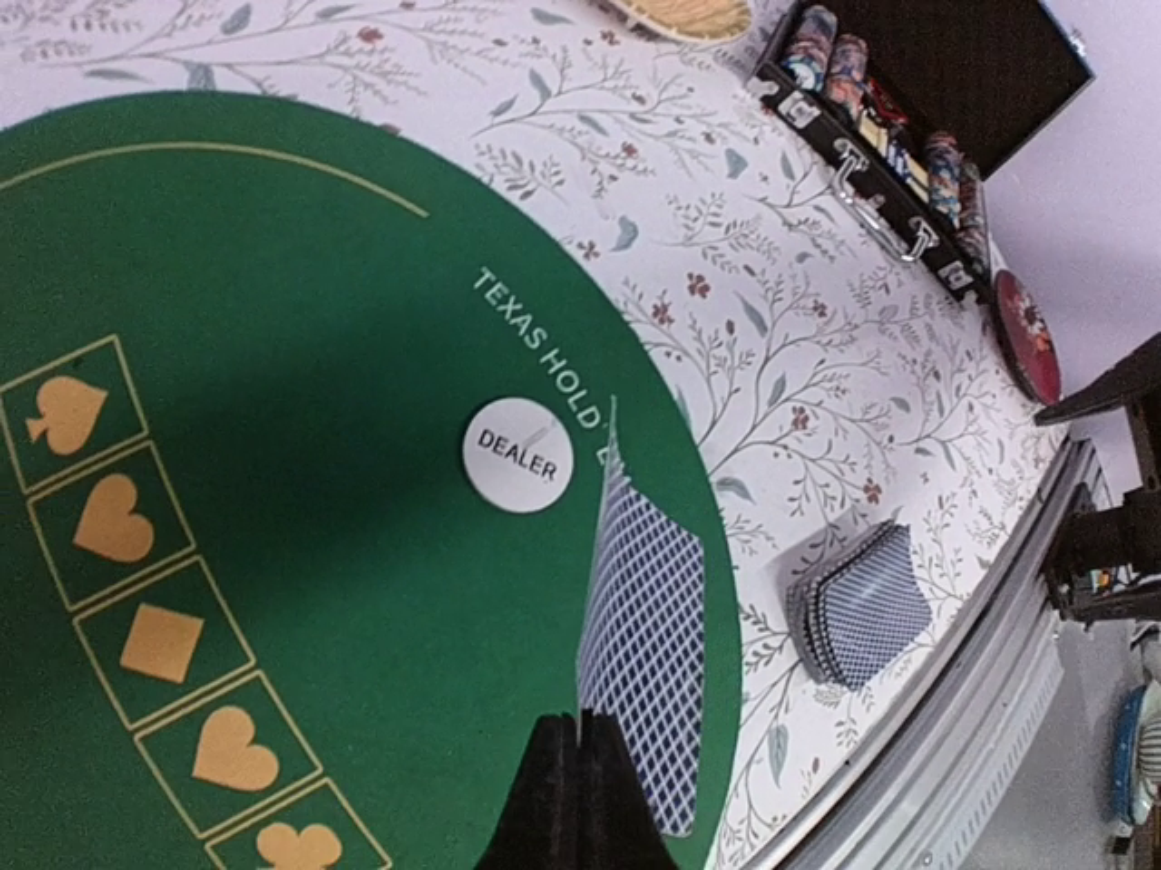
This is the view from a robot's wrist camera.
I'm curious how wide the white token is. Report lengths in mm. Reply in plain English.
48 mm or so.
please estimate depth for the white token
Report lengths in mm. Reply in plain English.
Roughly 250 mm from the viewpoint.
